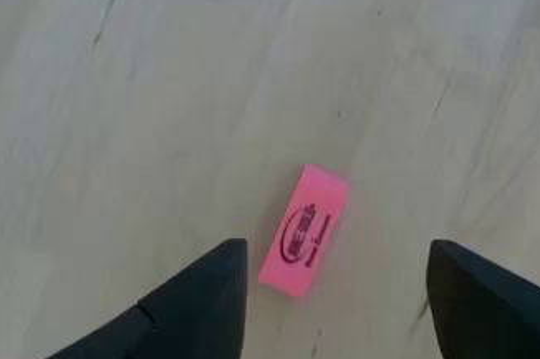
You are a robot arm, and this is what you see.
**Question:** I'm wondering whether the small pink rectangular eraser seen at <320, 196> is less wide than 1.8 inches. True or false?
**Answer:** true

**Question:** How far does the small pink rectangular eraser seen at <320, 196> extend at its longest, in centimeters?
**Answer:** 5.0 centimeters

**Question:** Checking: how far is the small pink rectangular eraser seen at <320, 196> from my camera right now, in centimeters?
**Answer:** 21.4 centimeters

